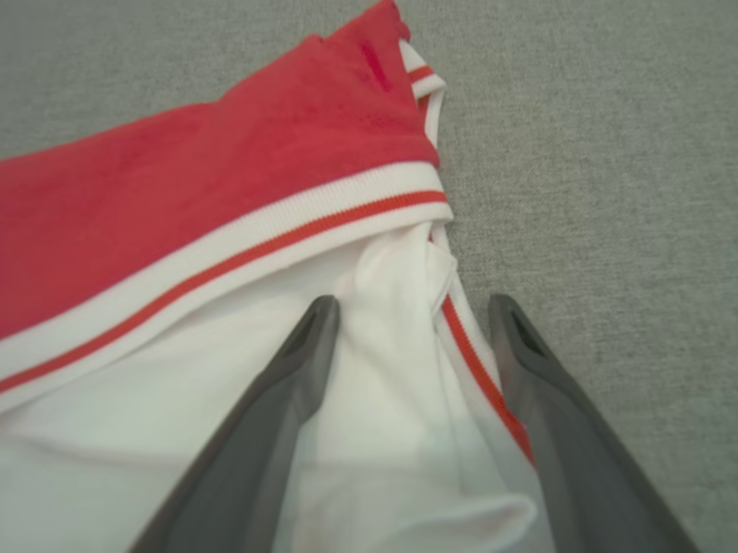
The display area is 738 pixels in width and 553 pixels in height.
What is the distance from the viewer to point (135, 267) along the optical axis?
101 mm

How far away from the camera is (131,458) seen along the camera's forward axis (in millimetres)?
93

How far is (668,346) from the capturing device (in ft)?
0.283

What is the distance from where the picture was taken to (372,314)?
94mm

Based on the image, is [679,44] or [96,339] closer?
[96,339]

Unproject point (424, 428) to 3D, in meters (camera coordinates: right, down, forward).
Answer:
(0.013, 0.035, 0.086)

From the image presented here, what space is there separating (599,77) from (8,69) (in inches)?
8.35

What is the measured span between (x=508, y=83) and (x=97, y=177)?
0.430 ft

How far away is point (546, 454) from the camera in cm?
6.8

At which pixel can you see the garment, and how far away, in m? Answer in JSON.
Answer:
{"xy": [174, 200], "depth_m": 0.104}

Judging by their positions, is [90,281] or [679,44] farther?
[679,44]

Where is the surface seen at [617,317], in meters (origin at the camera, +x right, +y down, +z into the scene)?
(0.062, 0.010, 0.090)

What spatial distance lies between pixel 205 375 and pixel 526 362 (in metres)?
0.076

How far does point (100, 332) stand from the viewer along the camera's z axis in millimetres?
99

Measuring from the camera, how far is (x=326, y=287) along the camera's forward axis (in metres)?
0.101

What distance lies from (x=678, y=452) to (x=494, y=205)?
0.073 metres

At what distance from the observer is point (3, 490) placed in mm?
93
